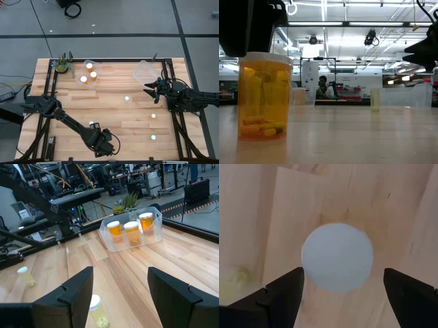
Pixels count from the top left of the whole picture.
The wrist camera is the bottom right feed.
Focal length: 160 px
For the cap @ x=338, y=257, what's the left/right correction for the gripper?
6 mm left
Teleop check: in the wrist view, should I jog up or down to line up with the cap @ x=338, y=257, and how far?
15 mm up
